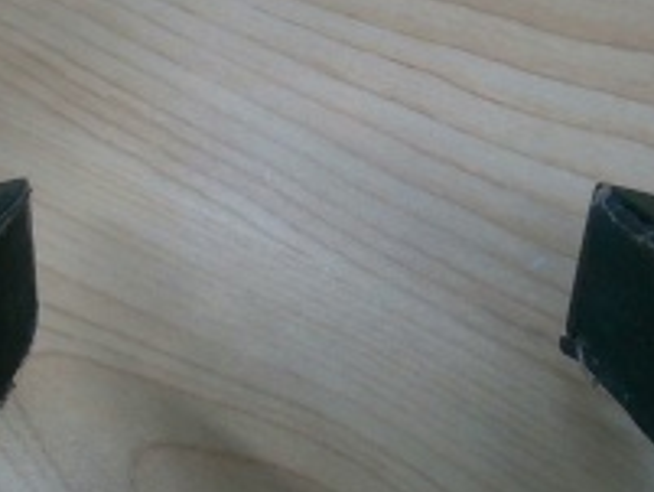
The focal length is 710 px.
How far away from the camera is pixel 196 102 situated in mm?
150

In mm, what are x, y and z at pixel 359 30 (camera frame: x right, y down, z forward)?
(7, -47, 155)

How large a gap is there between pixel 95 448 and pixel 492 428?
2.48 inches

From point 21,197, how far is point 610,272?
7.4 cm

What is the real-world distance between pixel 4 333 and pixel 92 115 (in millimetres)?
80

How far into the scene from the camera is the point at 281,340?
12.2cm

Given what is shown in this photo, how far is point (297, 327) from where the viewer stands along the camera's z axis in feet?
0.403

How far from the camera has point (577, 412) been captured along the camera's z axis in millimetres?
112

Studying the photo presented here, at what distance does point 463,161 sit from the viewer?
0.136 meters

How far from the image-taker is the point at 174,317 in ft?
0.413

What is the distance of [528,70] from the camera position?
0.475 feet

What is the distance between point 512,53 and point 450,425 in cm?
7.7

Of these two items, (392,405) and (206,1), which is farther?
(206,1)

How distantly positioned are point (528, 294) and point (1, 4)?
149 mm

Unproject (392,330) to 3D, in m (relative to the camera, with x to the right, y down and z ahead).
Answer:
(0.010, 0.014, 0.121)

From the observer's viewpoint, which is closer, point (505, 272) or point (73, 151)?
point (505, 272)

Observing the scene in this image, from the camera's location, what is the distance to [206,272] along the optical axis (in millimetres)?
130

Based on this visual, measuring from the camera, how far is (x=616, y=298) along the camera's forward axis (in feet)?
0.293

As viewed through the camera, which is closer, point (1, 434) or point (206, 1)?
point (1, 434)

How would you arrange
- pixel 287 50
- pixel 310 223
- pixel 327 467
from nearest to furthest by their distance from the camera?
pixel 327 467 < pixel 310 223 < pixel 287 50

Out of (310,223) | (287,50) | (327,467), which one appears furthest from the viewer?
(287,50)

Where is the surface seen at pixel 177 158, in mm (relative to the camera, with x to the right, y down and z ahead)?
(-31, -18, 143)
